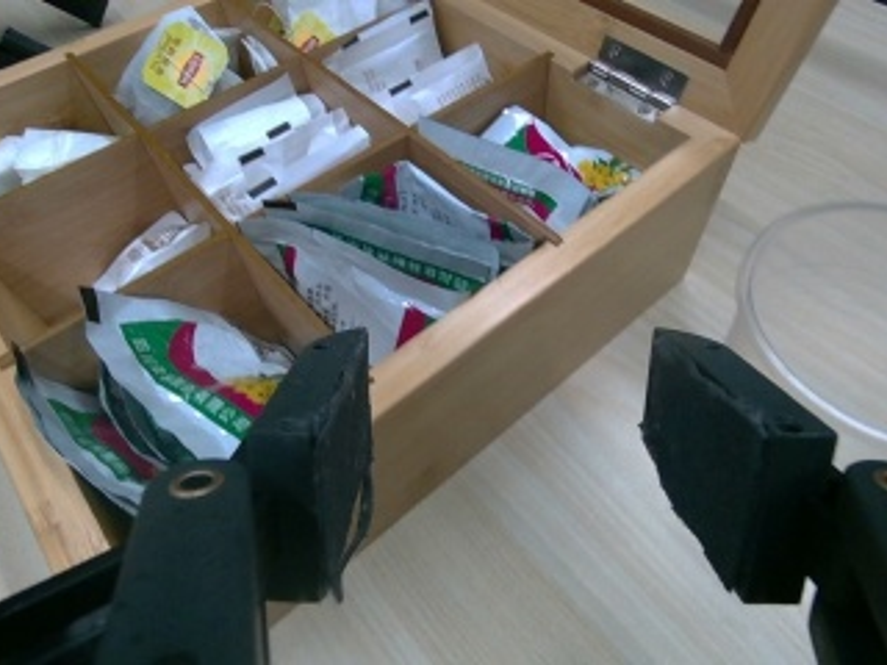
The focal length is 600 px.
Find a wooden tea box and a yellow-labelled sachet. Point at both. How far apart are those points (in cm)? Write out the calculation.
Wooden tea box: pixel (6, 256), depth ≈ 20.9 cm
Yellow-labelled sachet: pixel (187, 62), depth ≈ 23.2 cm
Difference across the image ≈ 9.5 cm
Depth difference = 23.2 - 20.9 = 2.3 cm
Straight-line distance = sqrt(difference across the image^2 + depth difference^2) = sqrt(9.5^2 + 2.3^2) = 9.8 cm
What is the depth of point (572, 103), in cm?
23.5
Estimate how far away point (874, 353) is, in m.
0.18
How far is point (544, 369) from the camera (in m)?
0.21
